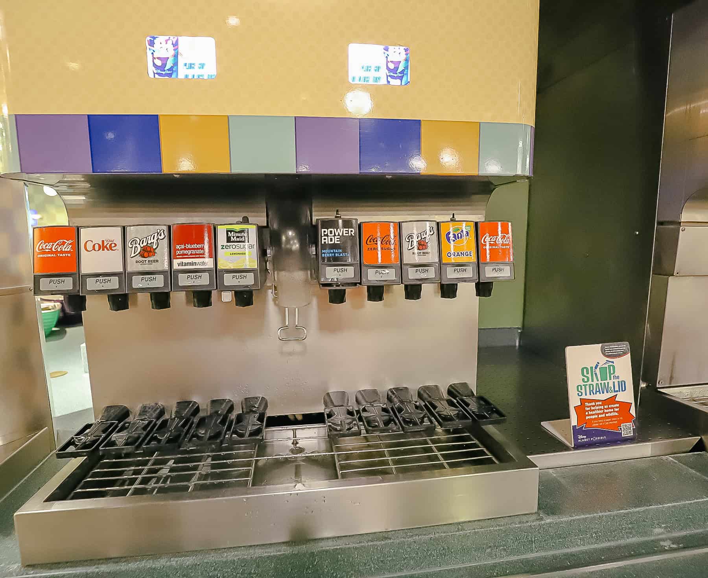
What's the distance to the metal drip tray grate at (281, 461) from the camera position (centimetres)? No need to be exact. about 84 centimeters
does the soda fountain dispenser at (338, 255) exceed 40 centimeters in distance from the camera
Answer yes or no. yes
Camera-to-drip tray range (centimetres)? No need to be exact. about 70 centimeters
